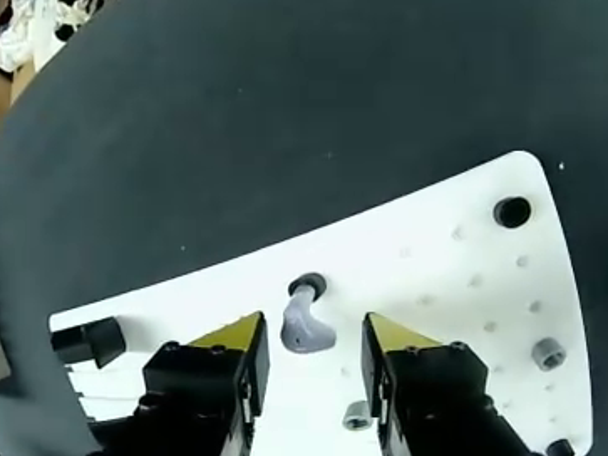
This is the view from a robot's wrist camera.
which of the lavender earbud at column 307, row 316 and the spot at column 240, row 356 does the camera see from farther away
lavender earbud at column 307, row 316
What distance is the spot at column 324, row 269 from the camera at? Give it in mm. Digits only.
136
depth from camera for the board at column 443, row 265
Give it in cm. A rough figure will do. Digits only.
12
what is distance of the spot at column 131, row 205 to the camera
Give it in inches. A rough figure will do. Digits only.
7
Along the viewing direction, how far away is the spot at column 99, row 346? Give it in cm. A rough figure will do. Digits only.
14
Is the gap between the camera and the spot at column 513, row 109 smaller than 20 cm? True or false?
True.
